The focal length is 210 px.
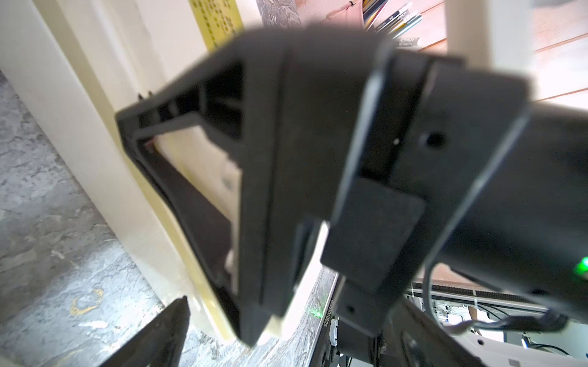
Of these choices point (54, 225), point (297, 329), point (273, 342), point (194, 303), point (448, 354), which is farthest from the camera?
point (297, 329)

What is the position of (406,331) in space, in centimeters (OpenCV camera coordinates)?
(4.7, 5.3, 8.1)

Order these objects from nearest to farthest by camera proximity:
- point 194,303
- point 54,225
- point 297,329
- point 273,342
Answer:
point 54,225 → point 194,303 → point 273,342 → point 297,329

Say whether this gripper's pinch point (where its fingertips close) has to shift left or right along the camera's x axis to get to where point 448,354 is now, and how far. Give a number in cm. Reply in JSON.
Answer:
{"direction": "right", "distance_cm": 4.8}

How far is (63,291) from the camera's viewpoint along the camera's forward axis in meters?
0.107

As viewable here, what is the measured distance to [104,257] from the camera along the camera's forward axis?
0.121m

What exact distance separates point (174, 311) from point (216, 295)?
39 mm

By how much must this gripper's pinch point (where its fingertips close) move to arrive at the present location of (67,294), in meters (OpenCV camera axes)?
(-0.116, 0.002, 0.012)

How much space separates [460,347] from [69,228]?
0.586 ft

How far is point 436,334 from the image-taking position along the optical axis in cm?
6.8

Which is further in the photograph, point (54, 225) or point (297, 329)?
point (297, 329)

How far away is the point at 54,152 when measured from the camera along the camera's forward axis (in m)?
0.108

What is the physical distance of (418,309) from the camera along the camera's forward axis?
0.264 feet

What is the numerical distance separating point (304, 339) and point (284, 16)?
0.443 m

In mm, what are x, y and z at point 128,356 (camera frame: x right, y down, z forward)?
(-49, 48, 63)

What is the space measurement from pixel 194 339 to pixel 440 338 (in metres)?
0.167

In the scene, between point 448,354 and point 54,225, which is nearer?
point 448,354

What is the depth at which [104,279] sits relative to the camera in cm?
12.0

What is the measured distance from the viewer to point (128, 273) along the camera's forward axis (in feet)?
0.424

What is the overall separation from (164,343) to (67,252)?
81mm

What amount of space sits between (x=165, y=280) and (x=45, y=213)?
72 mm

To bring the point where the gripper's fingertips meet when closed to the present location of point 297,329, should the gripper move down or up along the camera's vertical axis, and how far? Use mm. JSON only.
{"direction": "down", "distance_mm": 123}

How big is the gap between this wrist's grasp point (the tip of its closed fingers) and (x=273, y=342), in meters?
0.178

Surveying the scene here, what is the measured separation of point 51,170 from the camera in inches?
4.20

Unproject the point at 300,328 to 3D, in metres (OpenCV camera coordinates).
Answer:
(0.016, 0.176, 0.274)

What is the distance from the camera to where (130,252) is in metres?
0.131

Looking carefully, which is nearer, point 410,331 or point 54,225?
point 410,331
